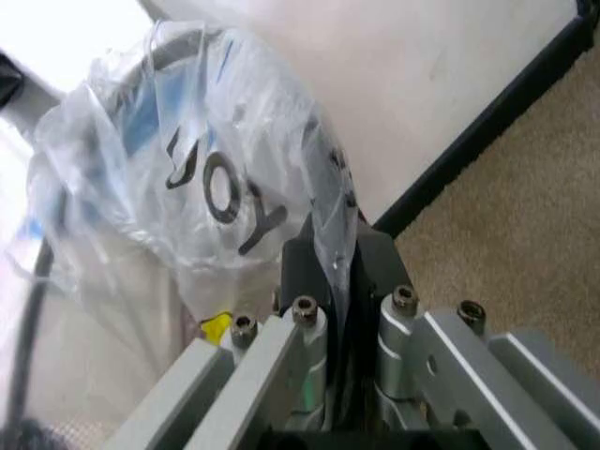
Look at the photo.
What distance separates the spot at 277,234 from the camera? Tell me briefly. Estimated at 149 millimeters.
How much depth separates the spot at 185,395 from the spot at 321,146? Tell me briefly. Around 44 millimeters deeper.
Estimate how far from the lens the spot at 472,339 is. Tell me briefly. About 71 millimeters from the camera.
